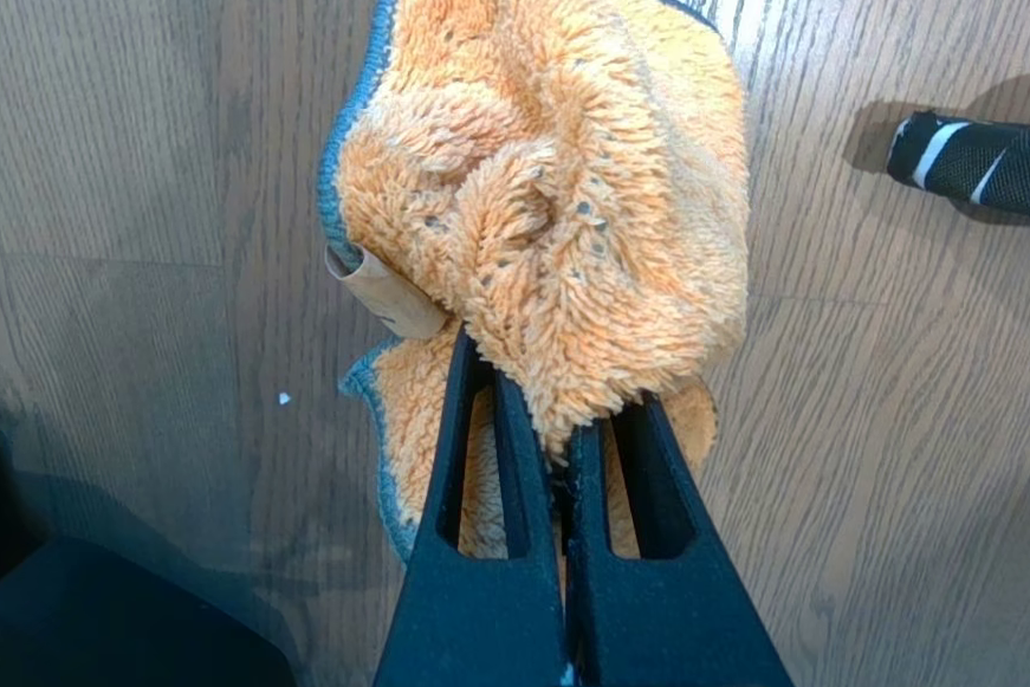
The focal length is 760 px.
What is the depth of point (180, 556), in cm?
51.0
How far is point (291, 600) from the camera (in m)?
0.522
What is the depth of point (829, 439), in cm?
46.4
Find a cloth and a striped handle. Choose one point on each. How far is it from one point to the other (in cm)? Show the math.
Cloth: pixel (500, 36), depth ≈ 12.8 cm
Striped handle: pixel (983, 163), depth ≈ 31.6 cm
Gap in the image plane ≈ 20.9 cm
Depth gap = 31.6 − 12.8 = 18.8 cm
Total distance = √(gap in the image plane² + depth gap²) = √(20.9² + 18.8²) = 28.1 cm
